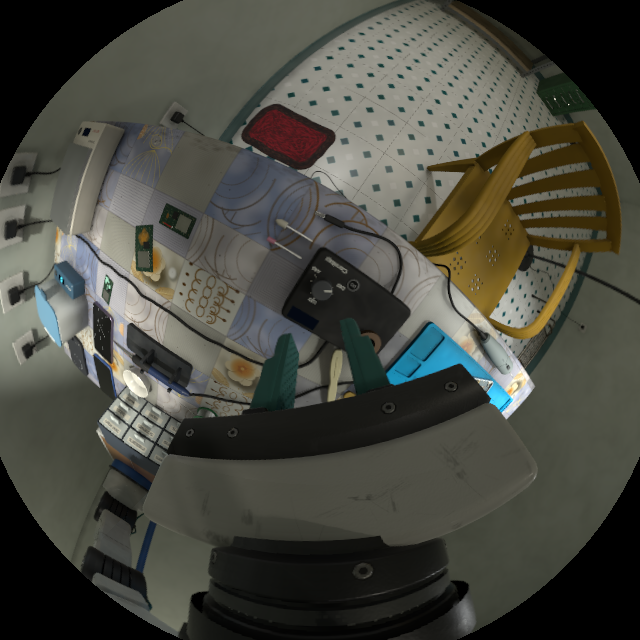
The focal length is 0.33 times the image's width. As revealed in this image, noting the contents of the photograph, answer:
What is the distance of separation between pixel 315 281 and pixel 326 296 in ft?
0.060

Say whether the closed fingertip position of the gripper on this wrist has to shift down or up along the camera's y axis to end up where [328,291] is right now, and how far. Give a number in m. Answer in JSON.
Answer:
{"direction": "up", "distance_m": 0.041}

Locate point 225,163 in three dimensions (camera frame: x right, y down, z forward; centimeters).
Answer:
(-11.2, -18.6, 18.3)

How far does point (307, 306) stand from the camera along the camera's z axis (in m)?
0.223

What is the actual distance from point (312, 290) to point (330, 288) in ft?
0.058

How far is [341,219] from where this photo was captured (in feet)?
0.717

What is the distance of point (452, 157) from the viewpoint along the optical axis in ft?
2.284

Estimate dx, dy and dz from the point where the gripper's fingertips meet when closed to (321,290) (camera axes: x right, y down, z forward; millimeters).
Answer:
(2, -42, 51)

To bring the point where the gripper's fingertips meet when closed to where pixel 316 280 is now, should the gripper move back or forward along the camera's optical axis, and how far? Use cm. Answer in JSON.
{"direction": "forward", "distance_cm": 5.1}

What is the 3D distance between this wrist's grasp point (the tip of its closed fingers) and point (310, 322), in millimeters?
80

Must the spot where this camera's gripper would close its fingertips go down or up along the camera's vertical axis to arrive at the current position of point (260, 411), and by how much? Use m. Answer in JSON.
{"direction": "down", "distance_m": 0.025}

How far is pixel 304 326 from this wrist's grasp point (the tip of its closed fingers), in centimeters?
8.2

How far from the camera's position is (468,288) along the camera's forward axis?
57.0 cm

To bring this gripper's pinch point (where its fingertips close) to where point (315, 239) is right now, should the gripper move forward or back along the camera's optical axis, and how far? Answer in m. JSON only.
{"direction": "forward", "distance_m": 0.076}

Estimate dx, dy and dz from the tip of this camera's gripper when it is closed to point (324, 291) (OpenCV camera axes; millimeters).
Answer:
(5, -41, 51)

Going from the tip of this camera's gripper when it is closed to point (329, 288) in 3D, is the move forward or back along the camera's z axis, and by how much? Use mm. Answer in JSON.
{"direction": "forward", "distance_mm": 50}

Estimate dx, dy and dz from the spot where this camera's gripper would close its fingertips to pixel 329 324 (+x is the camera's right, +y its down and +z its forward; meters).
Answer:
(0.012, -0.008, 0.080)

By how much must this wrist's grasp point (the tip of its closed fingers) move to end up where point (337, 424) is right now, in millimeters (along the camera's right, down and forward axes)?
(6, 17, -98)

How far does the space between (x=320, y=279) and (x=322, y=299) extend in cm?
2.0

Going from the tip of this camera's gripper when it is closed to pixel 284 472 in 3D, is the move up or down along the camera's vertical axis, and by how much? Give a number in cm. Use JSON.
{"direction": "down", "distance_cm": 2.5}
